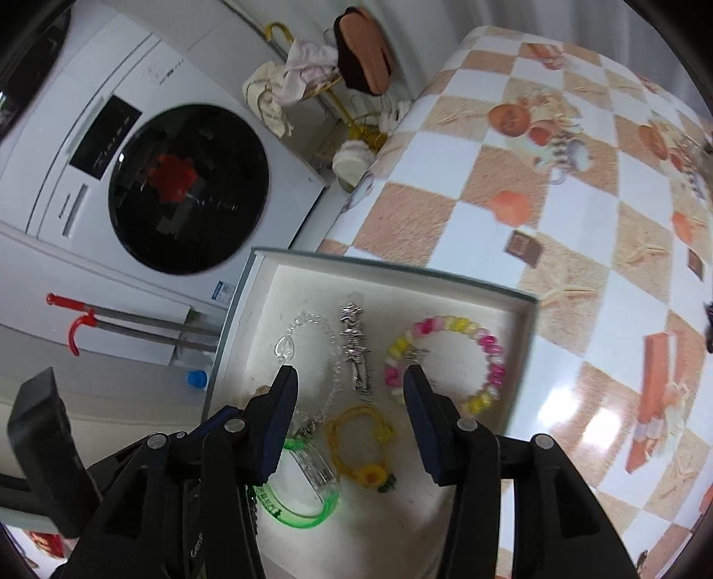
So is the spot at pixel column 422, row 499 further from the camera than 4 inches, would you say?
A. Yes B. No
=> A
Can you tell how far the spot at pixel column 182, row 116 is from the camera?
A. 33 inches B. 104 inches C. 19 inches D. 59 inches
=> C
What distance separates the spot at pixel column 165, row 348 from the camera?
A. 63 inches B. 44 inches C. 30 inches D. 92 inches
=> C
Q: distance between the spot at pixel column 523, row 193 and the spot at pixel column 436, row 91?
A. 7 inches B. 13 inches C. 3 inches
=> A
I'd like the distance from the camera to the spot at pixel column 208, row 236.
A. 3 inches B. 14 inches C. 7 inches D. 28 inches
=> D
Tell me the distance between the spot at pixel column 422, row 499 and the spot at pixel column 208, row 236.
A. 15 inches B. 32 inches
=> B
Camera-wise, the spot at pixel column 523, row 193 or the spot at pixel column 436, row 91, which is closer?
A. the spot at pixel column 523, row 193 B. the spot at pixel column 436, row 91
=> A
Measure the straight-line distance from the spot at pixel column 182, row 116 to the spot at pixel column 165, row 348.
A. 44 inches B. 28 inches
=> B
